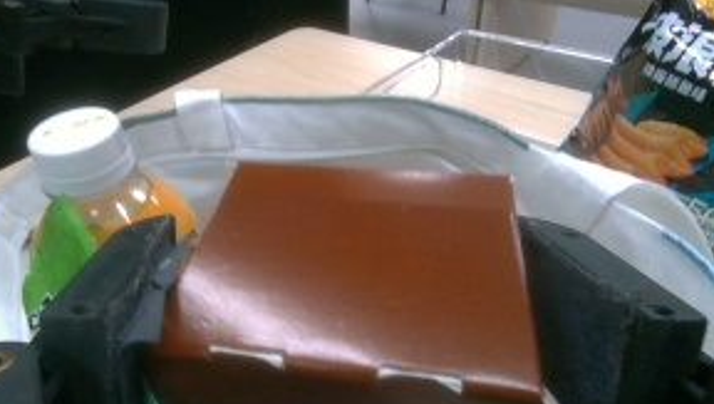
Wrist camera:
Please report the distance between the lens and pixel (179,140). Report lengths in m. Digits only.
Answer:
0.258
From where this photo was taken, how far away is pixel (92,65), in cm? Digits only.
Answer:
121.4
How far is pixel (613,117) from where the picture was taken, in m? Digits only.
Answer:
0.339
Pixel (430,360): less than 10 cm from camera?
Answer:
Yes
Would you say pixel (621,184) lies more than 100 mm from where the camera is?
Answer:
Yes
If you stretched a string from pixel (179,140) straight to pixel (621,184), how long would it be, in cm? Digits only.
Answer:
18.9
